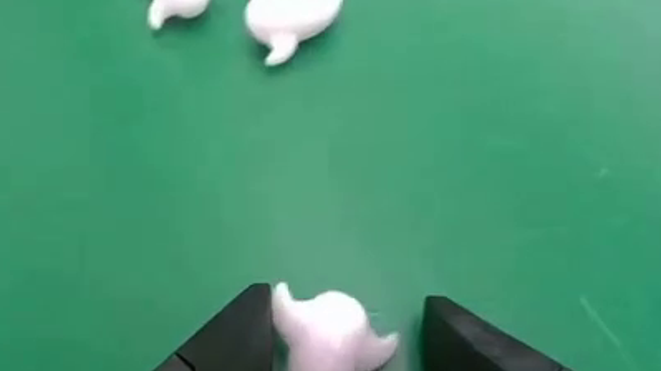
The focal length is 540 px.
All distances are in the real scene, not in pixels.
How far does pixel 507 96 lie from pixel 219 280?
8.3 cm

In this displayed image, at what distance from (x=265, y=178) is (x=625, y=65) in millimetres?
97

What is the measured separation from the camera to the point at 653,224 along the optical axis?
0.117 metres

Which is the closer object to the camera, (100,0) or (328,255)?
(328,255)

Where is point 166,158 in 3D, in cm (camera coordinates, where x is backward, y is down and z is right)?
(-12.3, -0.6, -3.8)

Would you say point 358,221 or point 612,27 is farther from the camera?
point 612,27

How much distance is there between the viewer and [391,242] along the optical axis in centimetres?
11.3

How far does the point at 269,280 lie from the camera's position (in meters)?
0.107

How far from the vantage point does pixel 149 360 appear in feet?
0.320

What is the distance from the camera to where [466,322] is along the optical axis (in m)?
0.091

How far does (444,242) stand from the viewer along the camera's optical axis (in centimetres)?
11.3

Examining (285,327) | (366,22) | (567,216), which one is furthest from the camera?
(366,22)

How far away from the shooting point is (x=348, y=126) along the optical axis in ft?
0.424

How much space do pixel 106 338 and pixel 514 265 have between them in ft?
0.271

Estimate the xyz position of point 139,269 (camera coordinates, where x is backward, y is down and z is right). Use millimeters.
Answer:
(-107, 17, -39)

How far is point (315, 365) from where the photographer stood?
3.64 inches

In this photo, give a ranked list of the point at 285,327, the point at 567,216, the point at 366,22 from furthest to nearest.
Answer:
1. the point at 366,22
2. the point at 567,216
3. the point at 285,327

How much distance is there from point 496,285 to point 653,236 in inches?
1.47

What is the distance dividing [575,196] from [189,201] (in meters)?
0.085

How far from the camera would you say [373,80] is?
0.137 metres

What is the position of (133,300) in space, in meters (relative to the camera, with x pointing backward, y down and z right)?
(-0.104, 0.023, -0.039)

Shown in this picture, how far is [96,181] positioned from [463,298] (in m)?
0.083

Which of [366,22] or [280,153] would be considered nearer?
[280,153]
